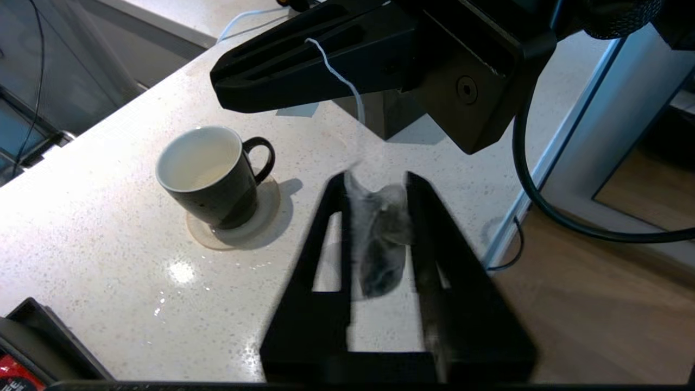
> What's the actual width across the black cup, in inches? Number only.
4.2
